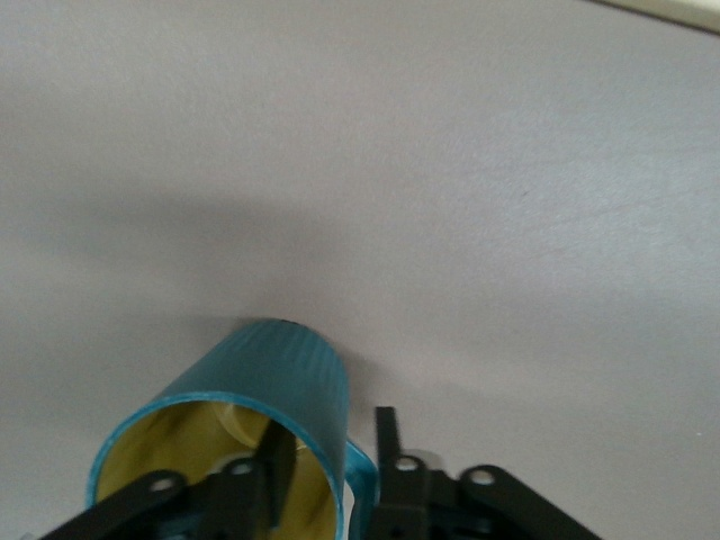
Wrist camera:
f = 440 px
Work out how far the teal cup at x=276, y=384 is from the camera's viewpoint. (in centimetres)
14.7
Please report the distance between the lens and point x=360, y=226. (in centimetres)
21.1
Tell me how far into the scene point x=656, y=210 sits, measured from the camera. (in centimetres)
20.9
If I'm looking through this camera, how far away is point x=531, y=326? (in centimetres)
21.9
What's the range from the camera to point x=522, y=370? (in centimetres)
22.3
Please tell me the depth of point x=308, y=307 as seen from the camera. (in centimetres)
21.7
